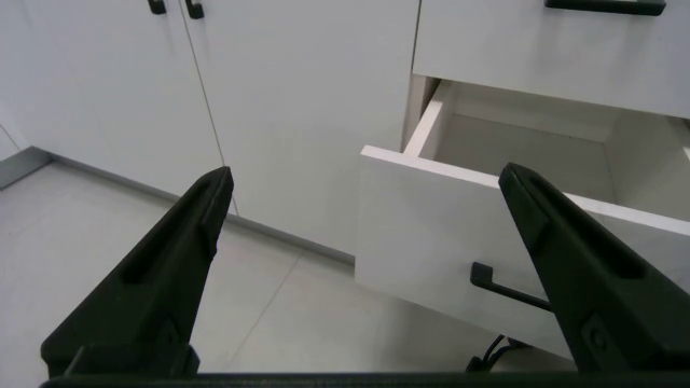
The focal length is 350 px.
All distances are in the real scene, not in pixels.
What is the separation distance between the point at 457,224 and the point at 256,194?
50.6 cm

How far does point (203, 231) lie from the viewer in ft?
0.324

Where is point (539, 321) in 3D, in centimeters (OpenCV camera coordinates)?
(20.9, 13.1, 37.6)

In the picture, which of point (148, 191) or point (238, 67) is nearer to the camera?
point (238, 67)

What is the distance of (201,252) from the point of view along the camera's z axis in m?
0.099

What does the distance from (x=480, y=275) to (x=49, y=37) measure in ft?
2.955

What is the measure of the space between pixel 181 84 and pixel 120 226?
478 millimetres

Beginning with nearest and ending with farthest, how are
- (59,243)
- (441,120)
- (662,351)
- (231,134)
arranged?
(662,351) < (441,120) < (231,134) < (59,243)

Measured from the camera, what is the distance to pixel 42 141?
96.5cm

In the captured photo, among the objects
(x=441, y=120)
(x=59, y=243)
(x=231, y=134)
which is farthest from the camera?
(x=59, y=243)

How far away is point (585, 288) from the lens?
8.5 centimetres

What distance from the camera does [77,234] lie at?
2.932 feet

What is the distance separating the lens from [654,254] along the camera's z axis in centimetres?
27.9

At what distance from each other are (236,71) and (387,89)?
255 millimetres

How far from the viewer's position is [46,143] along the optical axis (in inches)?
37.83

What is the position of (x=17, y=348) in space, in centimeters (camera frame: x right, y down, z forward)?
(-65.3, 29.8, 70.4)

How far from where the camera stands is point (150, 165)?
0.833 m

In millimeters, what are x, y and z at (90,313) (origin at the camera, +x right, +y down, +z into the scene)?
(-51, 23, 70)

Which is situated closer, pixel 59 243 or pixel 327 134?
pixel 327 134

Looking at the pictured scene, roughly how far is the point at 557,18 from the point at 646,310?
1.345 feet

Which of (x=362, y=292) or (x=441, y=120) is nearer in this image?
(x=441, y=120)

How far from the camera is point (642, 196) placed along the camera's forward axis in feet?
1.506

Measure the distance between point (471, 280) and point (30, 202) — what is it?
1.172 metres
